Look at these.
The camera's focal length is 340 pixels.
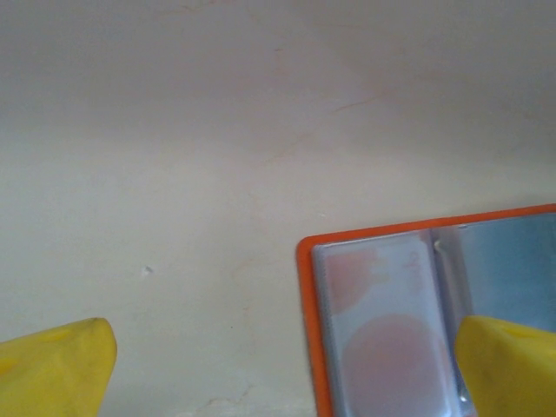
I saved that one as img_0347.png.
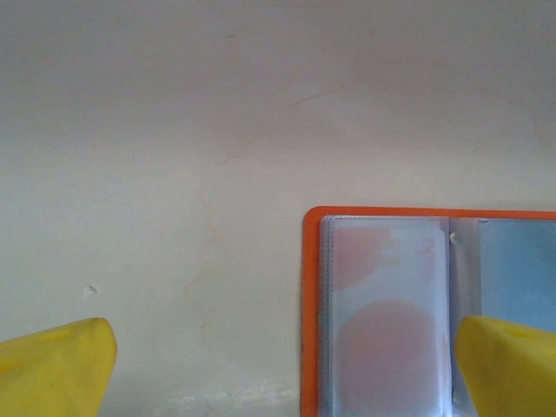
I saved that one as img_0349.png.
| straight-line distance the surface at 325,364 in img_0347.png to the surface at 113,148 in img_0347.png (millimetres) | 145 |
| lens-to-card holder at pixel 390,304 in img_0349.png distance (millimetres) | 162 |
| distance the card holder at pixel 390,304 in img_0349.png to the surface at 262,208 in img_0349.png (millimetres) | 76 |
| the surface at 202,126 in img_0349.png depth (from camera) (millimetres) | 155 |
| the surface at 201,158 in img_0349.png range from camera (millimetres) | 154 |
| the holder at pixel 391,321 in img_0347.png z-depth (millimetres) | 172 |
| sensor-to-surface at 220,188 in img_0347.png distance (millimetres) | 167 |
